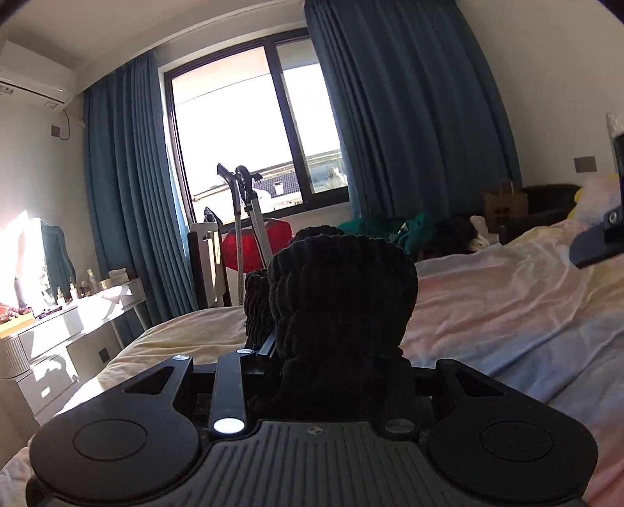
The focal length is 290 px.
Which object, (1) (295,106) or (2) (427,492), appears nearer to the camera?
(2) (427,492)

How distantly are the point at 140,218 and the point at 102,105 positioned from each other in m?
1.10

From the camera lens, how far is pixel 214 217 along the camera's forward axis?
6.517ft

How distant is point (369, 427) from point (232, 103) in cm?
231.2

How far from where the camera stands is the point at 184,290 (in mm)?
1821

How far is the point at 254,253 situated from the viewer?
4.645 feet

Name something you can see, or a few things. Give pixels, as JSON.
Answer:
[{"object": "white dresser", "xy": [58, 332]}, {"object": "pastel bed sheet", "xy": [487, 312]}]

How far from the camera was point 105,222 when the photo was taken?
5.736 ft

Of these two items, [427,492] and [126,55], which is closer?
[427,492]

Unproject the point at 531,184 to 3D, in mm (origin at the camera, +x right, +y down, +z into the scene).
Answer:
(1525, -616, 1584)

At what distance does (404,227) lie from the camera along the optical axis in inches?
56.57

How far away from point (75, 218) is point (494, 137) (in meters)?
3.04

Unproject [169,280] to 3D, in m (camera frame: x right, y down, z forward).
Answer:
(-0.998, 0.060, 1.817)

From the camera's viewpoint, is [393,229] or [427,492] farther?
[393,229]

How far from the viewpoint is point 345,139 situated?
1619 mm

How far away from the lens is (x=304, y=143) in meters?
1.86

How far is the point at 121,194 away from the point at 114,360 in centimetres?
166.8

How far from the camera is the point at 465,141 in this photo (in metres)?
1.61
